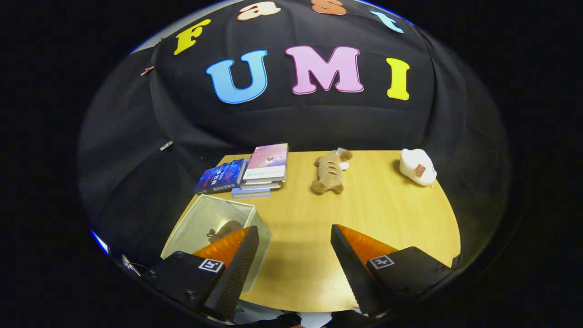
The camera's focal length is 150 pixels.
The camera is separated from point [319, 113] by 69.8 cm.
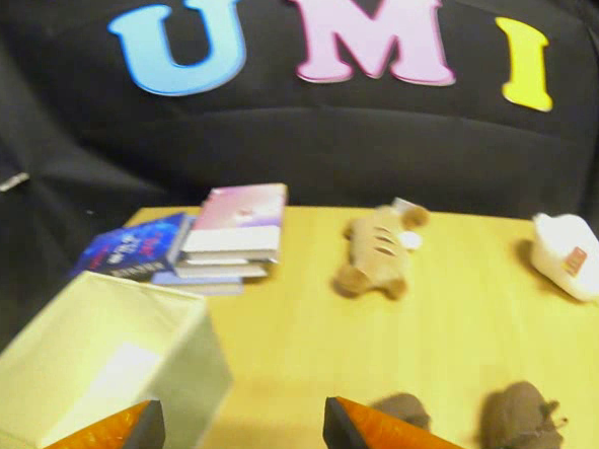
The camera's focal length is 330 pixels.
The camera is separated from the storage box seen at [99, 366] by 38.3 cm.
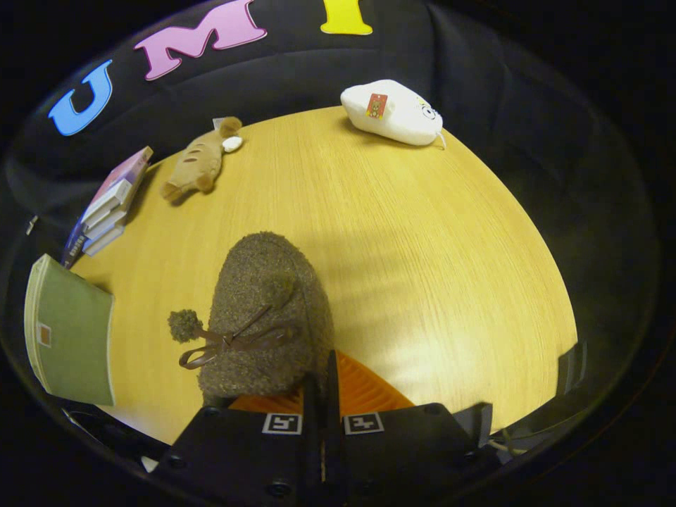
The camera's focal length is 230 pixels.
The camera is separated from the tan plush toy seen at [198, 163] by 33.4 cm.
